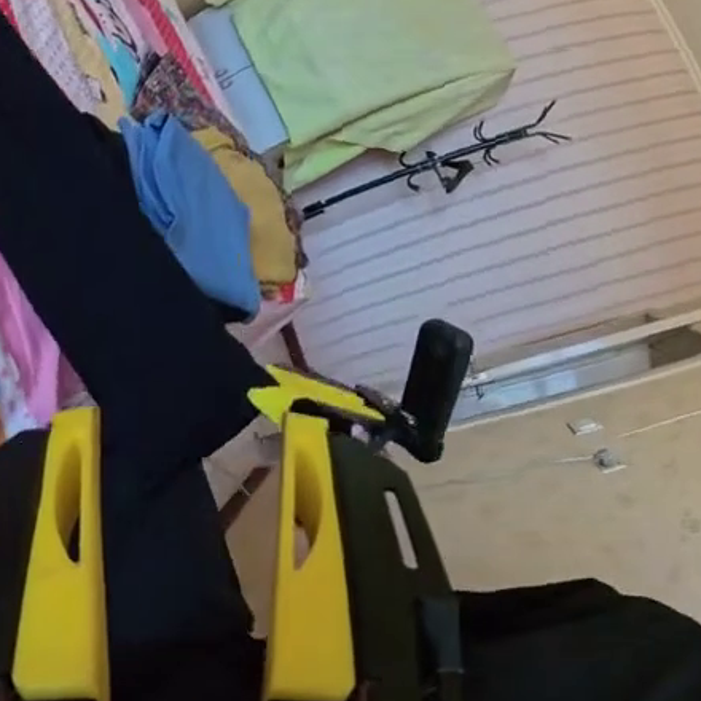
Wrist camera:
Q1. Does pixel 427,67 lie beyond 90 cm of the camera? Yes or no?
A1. Yes

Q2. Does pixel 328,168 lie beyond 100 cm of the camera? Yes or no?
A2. Yes

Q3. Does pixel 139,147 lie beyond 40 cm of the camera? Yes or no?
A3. Yes

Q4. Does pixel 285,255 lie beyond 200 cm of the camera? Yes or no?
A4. No

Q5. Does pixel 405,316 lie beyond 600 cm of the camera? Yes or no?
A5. No

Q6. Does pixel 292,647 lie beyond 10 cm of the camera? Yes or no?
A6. No

